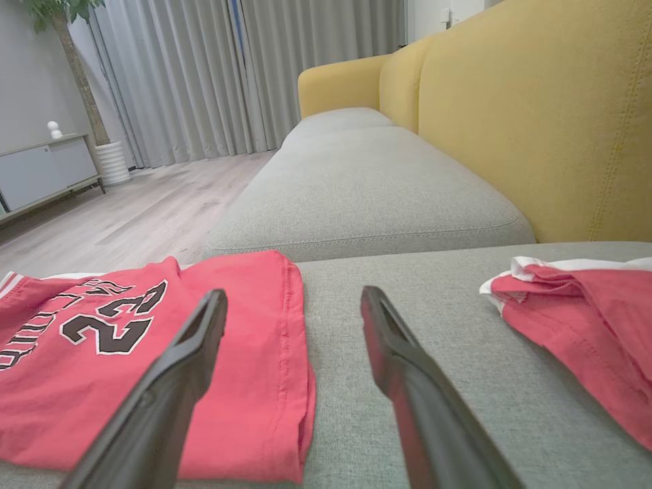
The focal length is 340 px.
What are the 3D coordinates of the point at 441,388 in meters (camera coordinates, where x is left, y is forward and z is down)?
(-0.024, 0.070, 0.030)

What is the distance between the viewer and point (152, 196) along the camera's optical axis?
7.781 feet

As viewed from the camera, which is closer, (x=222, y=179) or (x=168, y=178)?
(x=222, y=179)

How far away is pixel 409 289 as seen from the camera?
29.8 cm

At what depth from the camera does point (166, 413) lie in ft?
0.203

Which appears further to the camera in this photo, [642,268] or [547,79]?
[547,79]

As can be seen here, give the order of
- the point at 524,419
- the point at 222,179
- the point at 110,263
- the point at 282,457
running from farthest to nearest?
the point at 222,179, the point at 110,263, the point at 524,419, the point at 282,457

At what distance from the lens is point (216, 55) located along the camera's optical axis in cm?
325.5

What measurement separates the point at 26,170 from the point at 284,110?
229.2 cm

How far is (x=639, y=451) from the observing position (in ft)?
0.511

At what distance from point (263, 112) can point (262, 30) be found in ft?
2.290

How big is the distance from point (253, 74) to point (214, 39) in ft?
1.545

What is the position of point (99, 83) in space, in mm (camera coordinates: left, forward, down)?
(2268, 3205, -1630)

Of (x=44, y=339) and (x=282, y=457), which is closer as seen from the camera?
(x=282, y=457)

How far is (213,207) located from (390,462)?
1925 mm

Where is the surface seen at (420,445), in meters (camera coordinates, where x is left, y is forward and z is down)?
(-0.018, 0.063, 0.039)

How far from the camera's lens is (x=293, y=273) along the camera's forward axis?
31.1cm

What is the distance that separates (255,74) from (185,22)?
78.6cm

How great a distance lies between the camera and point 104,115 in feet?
10.461

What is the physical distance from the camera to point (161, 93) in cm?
337.4

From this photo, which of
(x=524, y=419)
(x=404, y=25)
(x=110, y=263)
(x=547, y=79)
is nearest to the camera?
(x=524, y=419)

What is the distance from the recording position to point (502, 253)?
37.3 cm

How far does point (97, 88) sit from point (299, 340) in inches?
157.82
